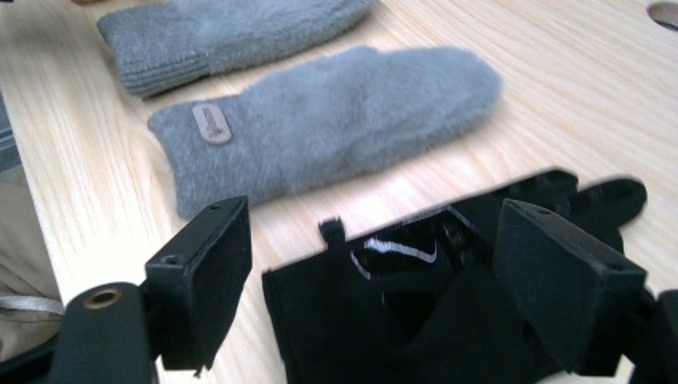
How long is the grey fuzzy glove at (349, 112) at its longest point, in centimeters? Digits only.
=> 21.2
